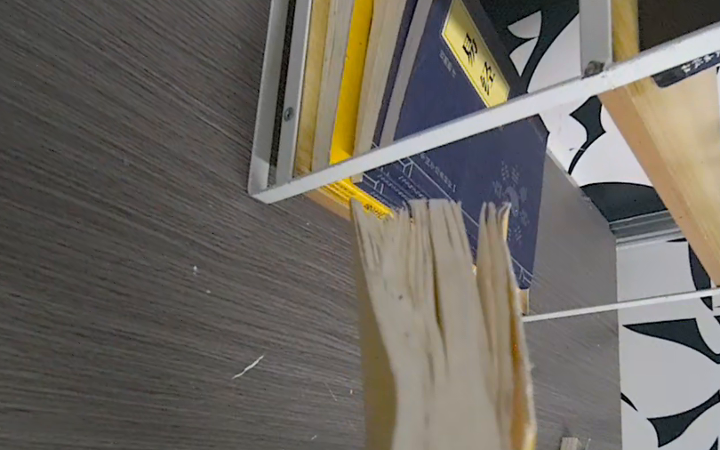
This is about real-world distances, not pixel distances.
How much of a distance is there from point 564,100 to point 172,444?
22.5cm

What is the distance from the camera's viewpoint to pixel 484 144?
41.1 cm

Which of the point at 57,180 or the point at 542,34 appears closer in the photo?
the point at 57,180

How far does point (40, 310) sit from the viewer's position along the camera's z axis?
0.255 meters

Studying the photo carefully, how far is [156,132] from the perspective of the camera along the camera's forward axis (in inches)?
12.39

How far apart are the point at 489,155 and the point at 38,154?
10.50 inches

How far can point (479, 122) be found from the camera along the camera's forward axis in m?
0.250

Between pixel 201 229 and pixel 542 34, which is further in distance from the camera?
pixel 542 34

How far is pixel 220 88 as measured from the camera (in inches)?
13.85

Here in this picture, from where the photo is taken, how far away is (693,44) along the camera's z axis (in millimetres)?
197

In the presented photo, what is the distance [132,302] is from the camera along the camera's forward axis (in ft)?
0.933

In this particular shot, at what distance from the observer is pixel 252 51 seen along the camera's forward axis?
377 millimetres

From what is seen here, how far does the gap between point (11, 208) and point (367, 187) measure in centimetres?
16.8

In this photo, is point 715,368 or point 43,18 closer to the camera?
point 43,18

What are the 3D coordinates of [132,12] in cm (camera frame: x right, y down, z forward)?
(-10.6, -9.2, 32.0)

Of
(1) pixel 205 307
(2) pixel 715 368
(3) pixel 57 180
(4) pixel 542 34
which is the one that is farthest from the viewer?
(2) pixel 715 368

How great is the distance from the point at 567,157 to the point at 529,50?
0.209 meters

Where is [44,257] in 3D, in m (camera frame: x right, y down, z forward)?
(-0.126, 0.015, 0.262)

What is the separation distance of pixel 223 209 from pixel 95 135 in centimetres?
6.9

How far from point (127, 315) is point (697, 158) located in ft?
1.070

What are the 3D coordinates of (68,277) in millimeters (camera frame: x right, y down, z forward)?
(-120, 23, 266)

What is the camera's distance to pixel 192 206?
0.321 metres

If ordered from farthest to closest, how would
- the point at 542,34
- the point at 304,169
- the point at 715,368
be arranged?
the point at 715,368, the point at 542,34, the point at 304,169
